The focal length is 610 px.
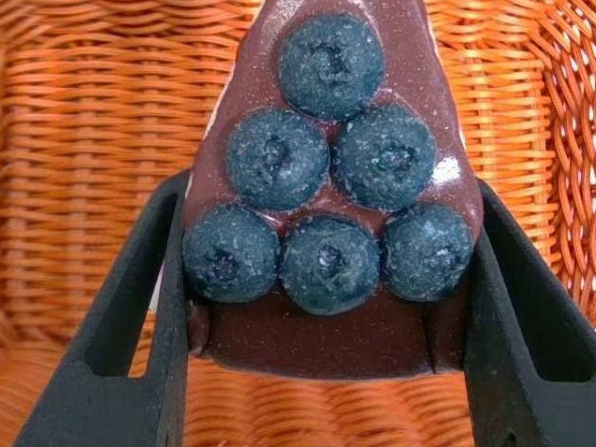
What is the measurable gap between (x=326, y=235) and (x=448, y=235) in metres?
0.02

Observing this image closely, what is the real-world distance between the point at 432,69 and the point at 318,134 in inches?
0.79

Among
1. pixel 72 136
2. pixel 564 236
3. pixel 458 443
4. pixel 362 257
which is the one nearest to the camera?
pixel 362 257

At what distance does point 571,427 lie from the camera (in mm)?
69

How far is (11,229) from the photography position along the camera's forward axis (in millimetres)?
222

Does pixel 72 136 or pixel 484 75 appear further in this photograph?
pixel 484 75

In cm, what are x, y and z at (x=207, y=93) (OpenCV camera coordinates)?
(-3.7, -5.2, 24.2)

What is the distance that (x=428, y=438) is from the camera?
172mm

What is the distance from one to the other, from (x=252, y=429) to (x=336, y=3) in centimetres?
13.0

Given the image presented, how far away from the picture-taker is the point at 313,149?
3.37 inches

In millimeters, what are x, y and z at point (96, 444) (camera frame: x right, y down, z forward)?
(-22, 24, 65)

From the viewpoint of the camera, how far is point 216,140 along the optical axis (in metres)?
0.09

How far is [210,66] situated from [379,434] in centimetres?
15.3

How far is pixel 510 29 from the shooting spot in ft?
0.84

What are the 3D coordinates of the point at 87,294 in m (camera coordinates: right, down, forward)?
(-0.080, 0.027, 0.225)

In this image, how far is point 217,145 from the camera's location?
9.2 cm

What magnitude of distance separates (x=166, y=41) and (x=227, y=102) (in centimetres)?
16.6

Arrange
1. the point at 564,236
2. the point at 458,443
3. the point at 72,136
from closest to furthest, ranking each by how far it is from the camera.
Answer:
the point at 458,443 < the point at 72,136 < the point at 564,236

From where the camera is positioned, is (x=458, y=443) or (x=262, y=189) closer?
(x=262, y=189)

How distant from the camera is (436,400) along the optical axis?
0.630 feet

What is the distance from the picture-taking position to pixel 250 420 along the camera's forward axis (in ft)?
0.60

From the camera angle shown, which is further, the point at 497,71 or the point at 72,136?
the point at 497,71

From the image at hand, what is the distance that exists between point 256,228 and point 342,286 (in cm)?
1.5
